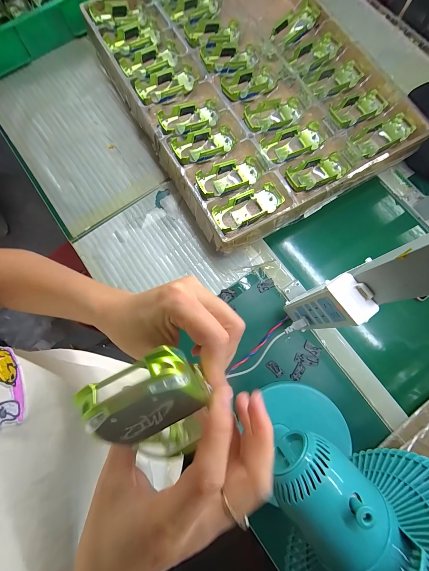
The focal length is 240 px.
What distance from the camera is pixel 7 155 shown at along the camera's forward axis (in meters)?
0.82

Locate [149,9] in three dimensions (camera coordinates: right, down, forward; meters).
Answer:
(-0.147, -0.624, 0.552)

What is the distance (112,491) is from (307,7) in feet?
2.83

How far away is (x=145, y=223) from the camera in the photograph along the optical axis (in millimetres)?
531

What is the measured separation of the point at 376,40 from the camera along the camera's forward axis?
27.03 inches

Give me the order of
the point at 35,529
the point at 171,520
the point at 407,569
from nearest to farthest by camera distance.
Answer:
the point at 171,520
the point at 35,529
the point at 407,569

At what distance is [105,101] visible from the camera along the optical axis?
1.950ft

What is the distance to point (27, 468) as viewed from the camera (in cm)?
16.3

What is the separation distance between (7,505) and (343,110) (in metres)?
0.73

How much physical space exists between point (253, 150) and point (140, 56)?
1.107 feet

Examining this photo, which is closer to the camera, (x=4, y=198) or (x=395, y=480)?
(x=395, y=480)

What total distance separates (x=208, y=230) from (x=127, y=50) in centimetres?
47.4

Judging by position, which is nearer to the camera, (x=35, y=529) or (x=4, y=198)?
(x=35, y=529)

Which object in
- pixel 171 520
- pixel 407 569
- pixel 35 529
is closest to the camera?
pixel 171 520

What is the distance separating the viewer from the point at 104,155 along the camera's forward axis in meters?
0.58

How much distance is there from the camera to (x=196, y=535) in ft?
0.41

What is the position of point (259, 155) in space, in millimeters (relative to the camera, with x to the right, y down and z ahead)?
(91, -261, 492)

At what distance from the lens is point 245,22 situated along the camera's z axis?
0.55m

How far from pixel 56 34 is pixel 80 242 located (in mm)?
557

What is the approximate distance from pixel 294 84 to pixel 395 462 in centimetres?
68.6

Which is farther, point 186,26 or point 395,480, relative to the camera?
point 186,26

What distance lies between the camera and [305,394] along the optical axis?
1.444ft

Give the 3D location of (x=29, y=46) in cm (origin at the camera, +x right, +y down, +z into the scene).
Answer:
(-46.0, -59.5, 60.8)
